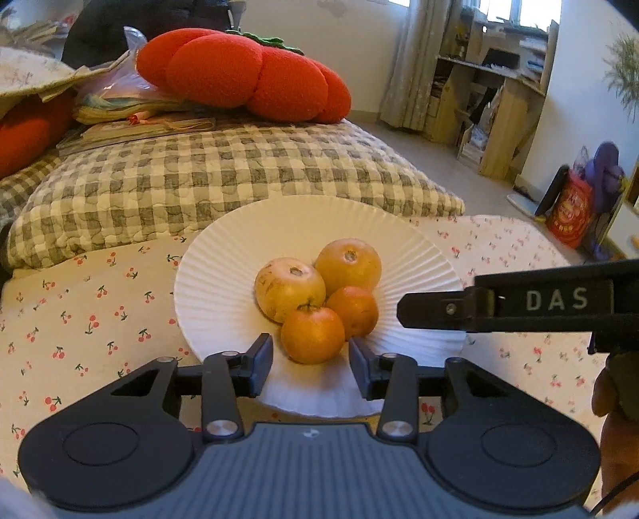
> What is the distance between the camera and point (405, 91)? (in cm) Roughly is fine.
183 centimeters
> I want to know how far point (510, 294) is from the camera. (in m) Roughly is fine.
0.08 meters
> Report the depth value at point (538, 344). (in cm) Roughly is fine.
23 centimeters
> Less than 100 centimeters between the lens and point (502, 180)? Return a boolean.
false
